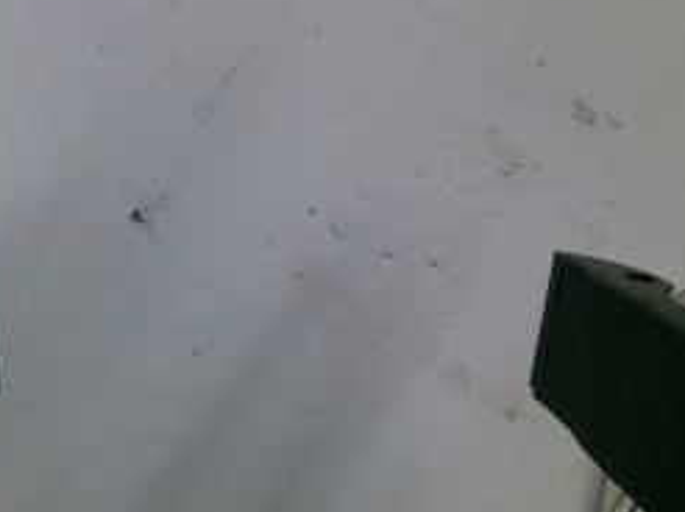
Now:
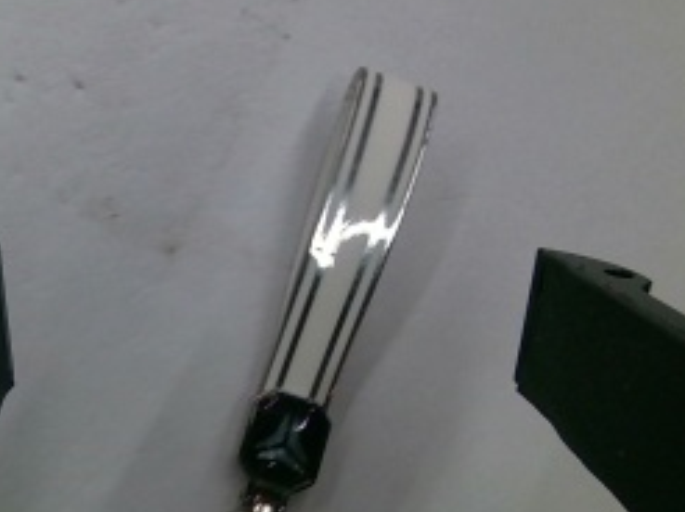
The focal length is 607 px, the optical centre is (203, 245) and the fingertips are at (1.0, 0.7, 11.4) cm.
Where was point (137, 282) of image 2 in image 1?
[486, 440]
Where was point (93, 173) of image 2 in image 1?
[449, 343]
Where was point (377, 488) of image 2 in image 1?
out of view
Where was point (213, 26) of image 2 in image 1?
[541, 223]
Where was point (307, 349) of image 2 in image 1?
out of view
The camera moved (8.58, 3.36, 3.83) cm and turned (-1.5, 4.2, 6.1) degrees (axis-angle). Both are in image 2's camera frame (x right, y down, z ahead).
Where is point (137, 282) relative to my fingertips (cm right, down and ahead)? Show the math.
Same point in image 1: (486, 440)
Lens distortion: small
Corrected for the turn = (486, 440) rotated by (1.5, -4.2, -6.1) degrees = (449, 389)
Disparity in x = 449 − 137 = 312 px
Pixels from centre = 449 − 203 = 246 px
Depth = (focal length × move right − pixels from centre × move ahead) / disparity = (607 × 8.58 − 246 × 3.83) / 312 = (5208.06 − 942.18) / 312 = 4265.88 / 312 = 13.7 cm
Right of the camera = (x − centre x) × depth / focal length = (137 − 203) × 13.7 / 607 = -1.5 cm
Down from the camera = (y − centre y) × depth / focal length = (282 − 245) × 13.7 / 607 = 0.8 cm
Offset = (right, down, depth) − fingertips = (-1.5, 0.8, 13.7) − (1.0, 0.7, 11.4) = (-2.5, 0.1, 2.3) cm
Between the fingers? no
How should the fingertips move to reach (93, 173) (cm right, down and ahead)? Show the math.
Same point in image 1: (449, 343)
Lens distortion: small
Corrected for the turn = (449, 343) rotated by (1.5, -4.2, -6.1) degrees = (406, 301)
Disparity in x = 406 − 93 = 313 px
Pixels from centre = 406 − 203 = 203 px
Depth = (focal length × move right − pixels from centre × move ahead) / disparity = (607 × 8.58 − 203 × 3.83) / 313 = (5208.06 − 777.49) / 313 = 4430.57 / 313 = 14.2 cm
Right of the camera = (x − centre x) × depth / focal length = (93 − 203) × 14.2 / 607 = -2.6 cm
Down from the camera = (y − centre y) × depth / focal length = (173 − 245) × 14.2 / 607 = -1.7 cm
Offset = (right, down, depth) − fingertips = (-2.6, -1.7, 14.2) − (1.0, 0.7, 11.4) = (-3.6, -2.4, 2.8) cm
Between the fingers? no
